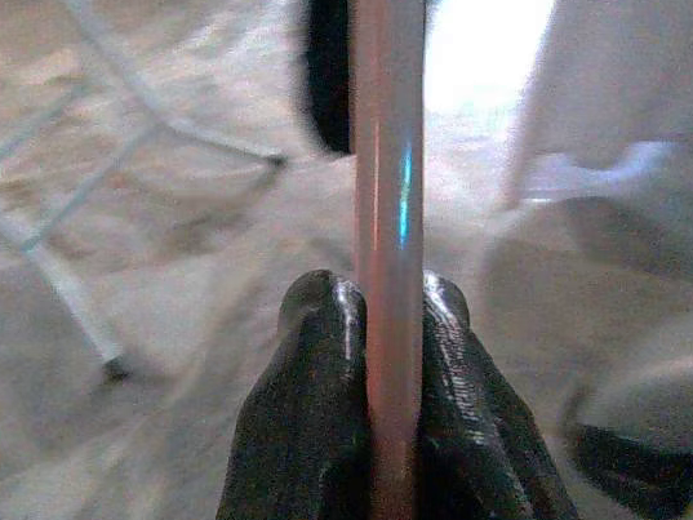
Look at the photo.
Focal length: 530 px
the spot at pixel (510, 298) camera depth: 84.3cm
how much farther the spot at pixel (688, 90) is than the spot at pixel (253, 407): 77.5cm
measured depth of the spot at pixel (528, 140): 78.1cm
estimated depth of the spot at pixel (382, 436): 6.2cm
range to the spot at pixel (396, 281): 6.6cm
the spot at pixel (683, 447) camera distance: 32.0cm
